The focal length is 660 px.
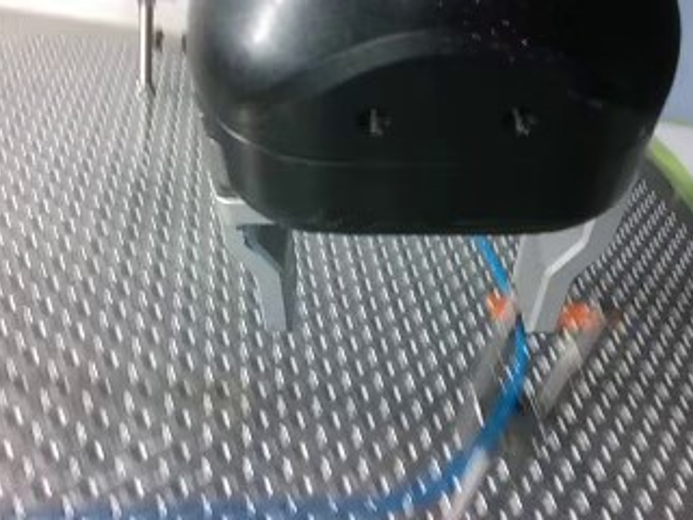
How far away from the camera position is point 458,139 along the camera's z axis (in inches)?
3.59

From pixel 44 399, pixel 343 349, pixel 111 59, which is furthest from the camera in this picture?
pixel 111 59

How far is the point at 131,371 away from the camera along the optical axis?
1.187 ft

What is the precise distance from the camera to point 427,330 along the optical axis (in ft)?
1.443

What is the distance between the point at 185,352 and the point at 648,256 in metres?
0.415

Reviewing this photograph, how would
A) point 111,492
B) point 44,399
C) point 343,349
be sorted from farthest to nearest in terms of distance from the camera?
point 343,349, point 44,399, point 111,492

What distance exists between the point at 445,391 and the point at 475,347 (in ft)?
0.165

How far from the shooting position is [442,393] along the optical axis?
396mm

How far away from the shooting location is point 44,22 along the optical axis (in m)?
0.708

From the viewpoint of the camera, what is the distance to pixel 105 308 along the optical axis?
0.395m

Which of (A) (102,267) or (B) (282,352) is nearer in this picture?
(B) (282,352)

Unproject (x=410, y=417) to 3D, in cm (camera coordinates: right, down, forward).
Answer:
(3.7, 9.0, 37.5)

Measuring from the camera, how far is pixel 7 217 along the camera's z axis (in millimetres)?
445

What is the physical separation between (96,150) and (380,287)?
25.5 centimetres

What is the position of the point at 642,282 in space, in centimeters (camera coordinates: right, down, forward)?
(24.5, 1.9, 54.4)

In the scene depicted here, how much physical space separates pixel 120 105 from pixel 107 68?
7.8cm

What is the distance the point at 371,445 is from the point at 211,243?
7.57 inches

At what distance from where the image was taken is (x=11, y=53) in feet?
2.088

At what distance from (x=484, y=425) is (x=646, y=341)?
174 millimetres

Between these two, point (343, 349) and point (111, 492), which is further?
point (343, 349)

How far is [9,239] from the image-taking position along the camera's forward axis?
1.402 feet

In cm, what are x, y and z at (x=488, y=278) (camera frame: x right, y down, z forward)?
(10.9, 1.4, 50.3)

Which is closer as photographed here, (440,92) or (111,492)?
(440,92)
